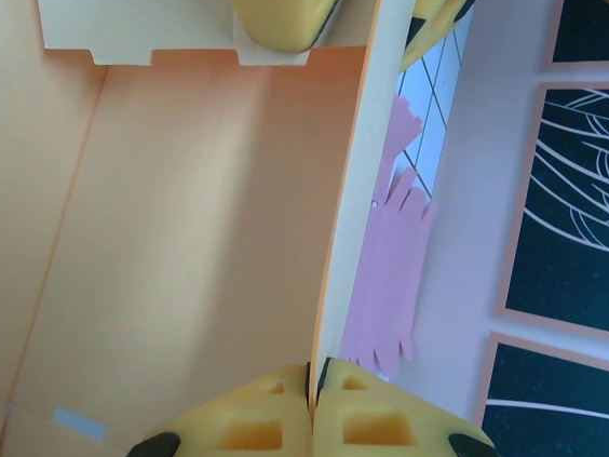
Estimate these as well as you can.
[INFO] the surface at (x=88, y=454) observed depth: 13.6 centimetres
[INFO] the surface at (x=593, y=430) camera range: 46.2 centimetres
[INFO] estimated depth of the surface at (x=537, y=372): 49.9 centimetres
